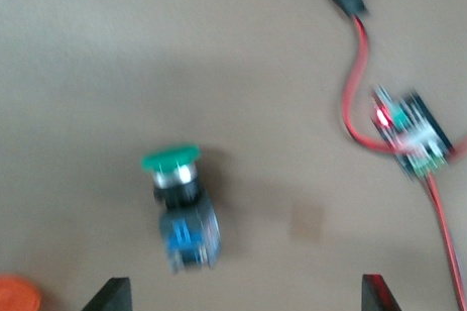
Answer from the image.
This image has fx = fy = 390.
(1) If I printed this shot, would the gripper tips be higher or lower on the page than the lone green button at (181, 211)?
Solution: Lower.
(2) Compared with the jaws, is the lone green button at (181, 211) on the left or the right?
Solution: Left.
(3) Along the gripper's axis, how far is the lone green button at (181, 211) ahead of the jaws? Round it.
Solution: About 9 centimeters.
